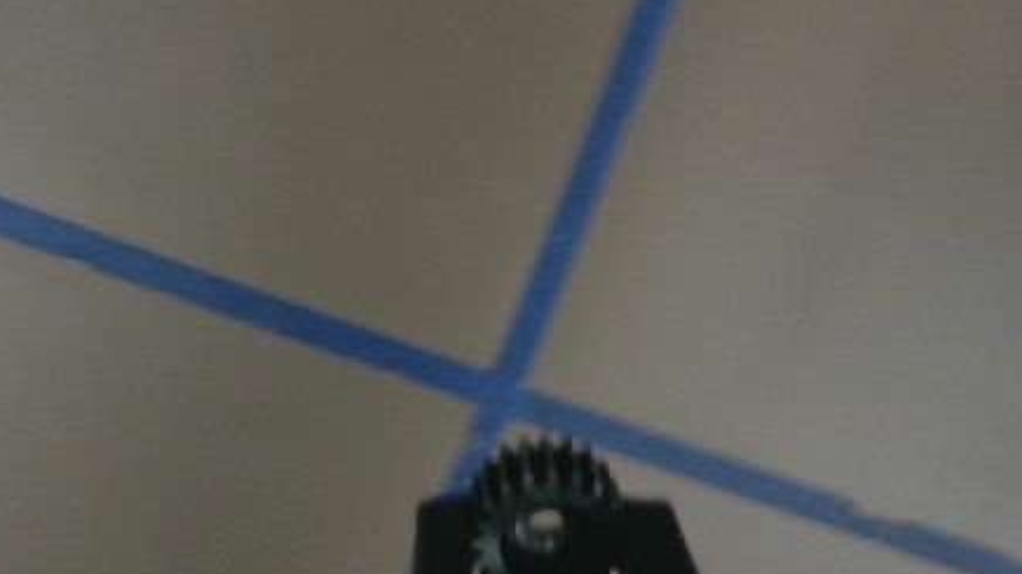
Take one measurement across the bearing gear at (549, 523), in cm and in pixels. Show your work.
True size ≈ 1.9 cm
Edges: (477, 523), (610, 523)
Size in pixels = 610 − 477 = 133 px
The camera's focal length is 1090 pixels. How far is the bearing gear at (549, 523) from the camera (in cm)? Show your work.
Depth = focal length × true size ÷ size in pixels = 1090 × 1.9 ÷ 133 = 15.6 cm
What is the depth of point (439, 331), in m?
0.29
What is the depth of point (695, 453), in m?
0.30
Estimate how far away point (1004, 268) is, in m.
0.30
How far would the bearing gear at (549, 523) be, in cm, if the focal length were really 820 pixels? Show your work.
Depth = focal length × true size ÷ size in pixels = 820 × 1.9 ÷ 133 = 11.7 cm
